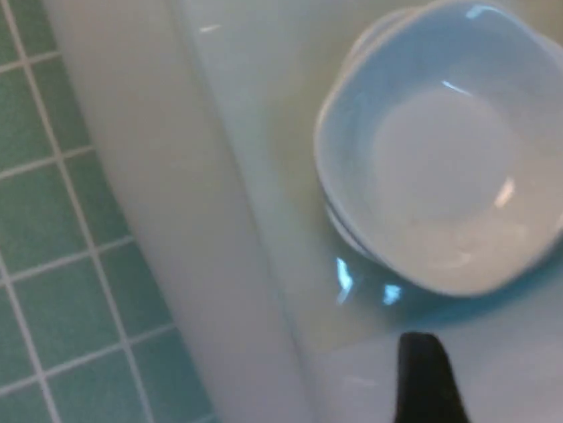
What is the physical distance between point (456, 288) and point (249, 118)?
12.7 cm

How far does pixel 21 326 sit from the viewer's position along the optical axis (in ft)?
0.946

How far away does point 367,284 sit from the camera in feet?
0.997

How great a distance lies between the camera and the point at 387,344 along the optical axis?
0.304 m

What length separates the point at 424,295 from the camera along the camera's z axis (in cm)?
30.7

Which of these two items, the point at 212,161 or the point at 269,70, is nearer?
the point at 212,161

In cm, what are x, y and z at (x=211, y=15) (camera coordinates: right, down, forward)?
(-3.4, -9.5, 29.8)

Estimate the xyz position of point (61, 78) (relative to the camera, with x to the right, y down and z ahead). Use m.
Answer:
(-0.102, -0.062, 0.293)

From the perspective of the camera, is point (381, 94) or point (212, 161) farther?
point (381, 94)

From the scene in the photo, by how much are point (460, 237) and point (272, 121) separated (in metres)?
0.109

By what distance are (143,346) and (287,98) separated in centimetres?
13.8

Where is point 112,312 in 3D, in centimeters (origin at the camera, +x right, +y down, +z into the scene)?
(-7.9, 4.7, 29.2)

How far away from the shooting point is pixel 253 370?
0.547 ft

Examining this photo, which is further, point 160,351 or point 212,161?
point 160,351

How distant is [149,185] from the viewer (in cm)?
16.2

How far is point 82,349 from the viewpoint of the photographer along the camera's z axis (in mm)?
290

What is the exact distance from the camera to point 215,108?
0.978ft

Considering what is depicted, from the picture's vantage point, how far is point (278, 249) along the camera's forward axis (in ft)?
0.984

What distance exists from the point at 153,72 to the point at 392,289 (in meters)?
0.187

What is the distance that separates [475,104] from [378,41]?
64 mm

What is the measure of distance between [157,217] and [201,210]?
0.037ft
